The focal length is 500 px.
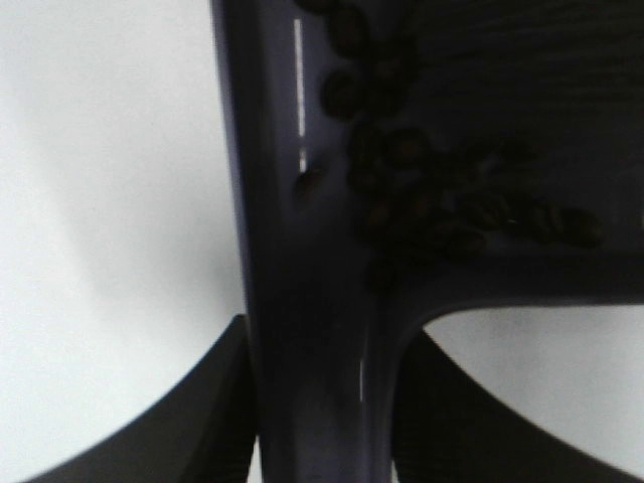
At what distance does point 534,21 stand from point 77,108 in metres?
0.11

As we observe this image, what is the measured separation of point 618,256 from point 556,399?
4.9cm

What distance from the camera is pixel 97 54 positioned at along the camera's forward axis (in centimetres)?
12.6

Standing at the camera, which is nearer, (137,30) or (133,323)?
(137,30)

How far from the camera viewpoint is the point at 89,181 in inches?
5.49

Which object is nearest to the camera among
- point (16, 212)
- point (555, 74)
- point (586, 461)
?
point (586, 461)

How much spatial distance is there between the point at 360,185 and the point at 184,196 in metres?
0.05

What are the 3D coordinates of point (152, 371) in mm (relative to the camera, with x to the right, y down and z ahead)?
(-54, 49, 161)

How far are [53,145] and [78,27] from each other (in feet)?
0.11

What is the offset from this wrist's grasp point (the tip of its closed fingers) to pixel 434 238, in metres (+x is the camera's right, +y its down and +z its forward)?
(0.029, -0.027, 0.006)

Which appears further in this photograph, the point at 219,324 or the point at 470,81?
the point at 219,324

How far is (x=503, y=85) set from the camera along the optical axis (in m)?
0.11

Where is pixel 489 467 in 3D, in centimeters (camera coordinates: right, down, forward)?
(2.1, 3.1, 6.2)

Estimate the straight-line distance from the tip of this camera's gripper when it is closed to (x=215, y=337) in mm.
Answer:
46

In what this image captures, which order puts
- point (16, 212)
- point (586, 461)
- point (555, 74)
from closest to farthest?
point (586, 461) → point (555, 74) → point (16, 212)

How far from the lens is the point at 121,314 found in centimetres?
15.5

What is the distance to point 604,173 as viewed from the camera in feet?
0.39

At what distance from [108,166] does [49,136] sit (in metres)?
0.02

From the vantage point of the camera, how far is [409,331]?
0.11m

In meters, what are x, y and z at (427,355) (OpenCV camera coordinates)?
(0.021, 0.026, 0.096)

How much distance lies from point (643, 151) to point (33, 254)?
0.545 ft

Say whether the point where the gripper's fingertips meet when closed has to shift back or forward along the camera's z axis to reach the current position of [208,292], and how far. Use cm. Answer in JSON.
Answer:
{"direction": "forward", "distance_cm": 2.7}

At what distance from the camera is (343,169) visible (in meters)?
0.12

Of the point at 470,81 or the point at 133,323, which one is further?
the point at 133,323

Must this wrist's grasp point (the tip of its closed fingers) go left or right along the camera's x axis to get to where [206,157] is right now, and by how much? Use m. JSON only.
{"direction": "left", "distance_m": 0.030}

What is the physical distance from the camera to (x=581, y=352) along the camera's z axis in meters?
0.14

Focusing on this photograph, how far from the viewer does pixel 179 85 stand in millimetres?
126
